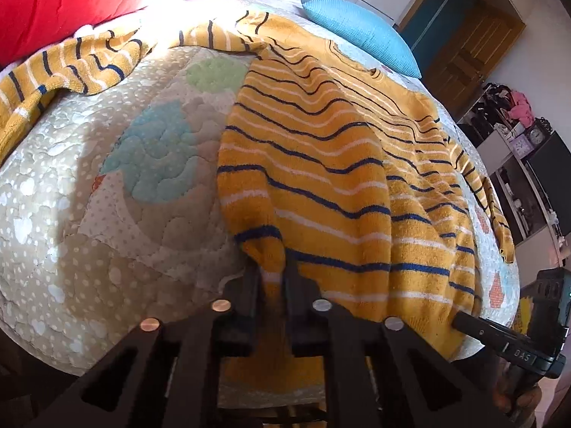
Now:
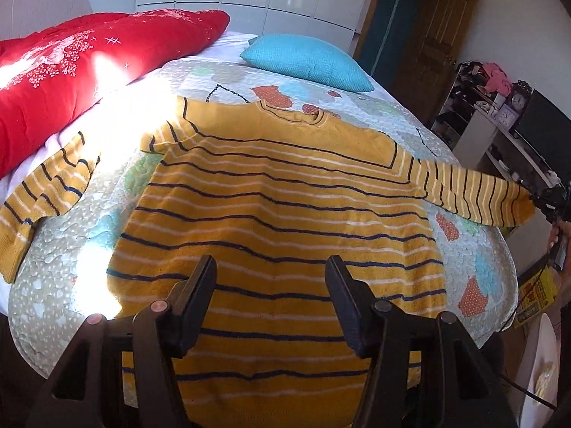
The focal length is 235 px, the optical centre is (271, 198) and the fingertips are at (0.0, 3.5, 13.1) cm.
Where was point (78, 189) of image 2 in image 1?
[122, 70]
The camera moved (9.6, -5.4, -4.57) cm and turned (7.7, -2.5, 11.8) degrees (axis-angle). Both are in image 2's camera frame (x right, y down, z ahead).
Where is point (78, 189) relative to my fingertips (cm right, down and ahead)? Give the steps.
Same point in image 1: (122, 70)
Lens distortion: too large to triangulate
Depth ~ 22.1 cm
Right of the camera ~ -24.3 cm
Down from the camera ~ -1.1 cm
Offset = (right, down, depth) - fingertips = (-24.3, -1.1, 22.1) - (0.0, 3.5, 13.1) = (-24.3, -4.6, 9.0) cm
Between the fingers? no
